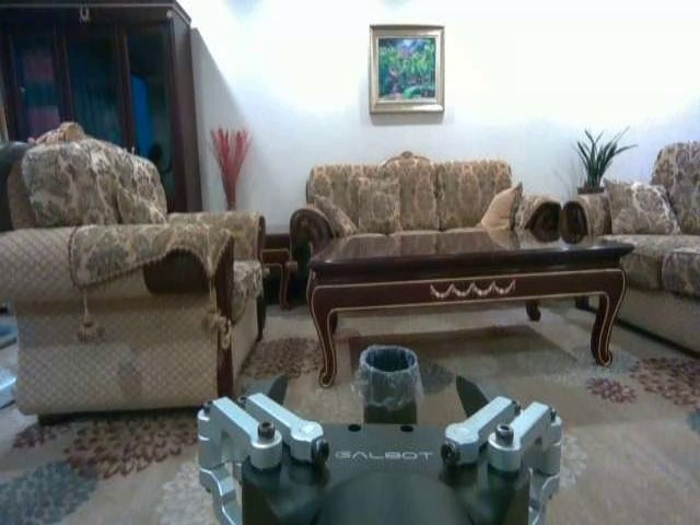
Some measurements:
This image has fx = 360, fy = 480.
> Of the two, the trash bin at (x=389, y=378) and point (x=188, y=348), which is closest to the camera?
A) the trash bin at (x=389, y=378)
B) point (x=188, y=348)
A
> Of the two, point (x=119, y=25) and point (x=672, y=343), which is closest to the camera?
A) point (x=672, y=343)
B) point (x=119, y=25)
A
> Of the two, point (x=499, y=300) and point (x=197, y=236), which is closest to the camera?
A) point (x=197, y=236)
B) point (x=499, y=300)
A
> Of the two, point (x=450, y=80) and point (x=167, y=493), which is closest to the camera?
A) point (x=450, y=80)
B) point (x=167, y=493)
B
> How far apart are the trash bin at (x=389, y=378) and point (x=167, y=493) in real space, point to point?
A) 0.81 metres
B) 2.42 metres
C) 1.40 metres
A
